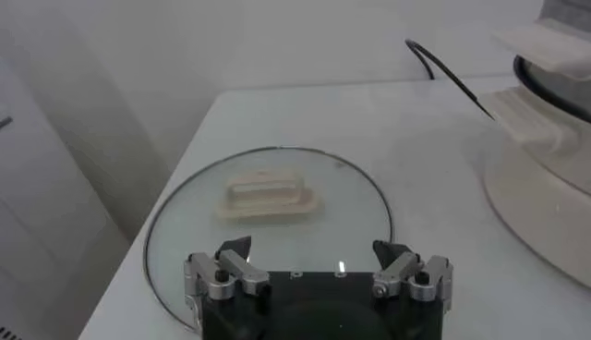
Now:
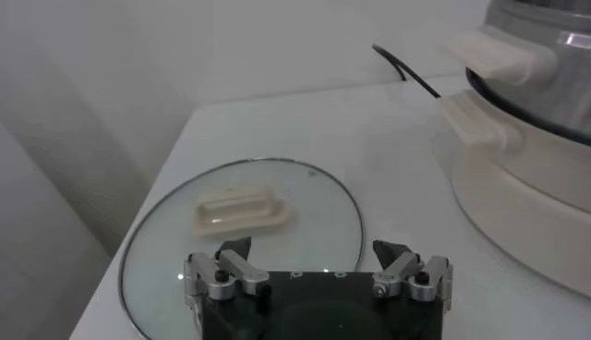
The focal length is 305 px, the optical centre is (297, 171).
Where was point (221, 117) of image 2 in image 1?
[247, 104]
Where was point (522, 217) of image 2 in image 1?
[566, 223]
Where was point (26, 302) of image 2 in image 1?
[47, 271]
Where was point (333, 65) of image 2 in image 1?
[364, 58]
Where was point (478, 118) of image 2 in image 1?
[529, 116]
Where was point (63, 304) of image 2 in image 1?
[80, 277]
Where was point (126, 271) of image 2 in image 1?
[151, 247]
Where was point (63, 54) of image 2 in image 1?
[96, 31]
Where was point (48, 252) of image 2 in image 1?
[70, 225]
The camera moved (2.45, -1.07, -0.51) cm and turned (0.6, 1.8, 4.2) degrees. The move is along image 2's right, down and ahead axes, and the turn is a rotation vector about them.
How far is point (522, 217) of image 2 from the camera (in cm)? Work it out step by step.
Same point in image 1: (566, 223)
Lens distortion: small
Corrected for the turn = (566, 223) rotated by (-0.6, -1.8, -4.2) degrees = (553, 206)
Parallax in x = 553 - 522 = 31 px
Pixels from centre = 553 - 297 = 256 px
Depth = (focal length × move right - pixels from centre × move ahead) / parallax = (305 × 2.45 - 256 × (-0.51)) / 31 = (747.25 - (-130.56)) / 31 = 877.81 / 31 = 28.3 cm
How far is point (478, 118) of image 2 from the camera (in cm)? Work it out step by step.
Same point in image 1: (529, 116)
Lens distortion: small
Corrected for the turn = (529, 116) rotated by (-0.6, -1.8, -4.2) degrees = (509, 104)
Parallax in x = 509 - 478 = 31 px
Pixels from centre = 509 - 297 = 212 px
Depth = (focal length × move right - pixels from centre × move ahead) / parallax = (305 × 2.45 - 212 × (-0.51)) / 31 = (747.25 - (-108.12)) / 31 = 855.37 / 31 = 27.6 cm
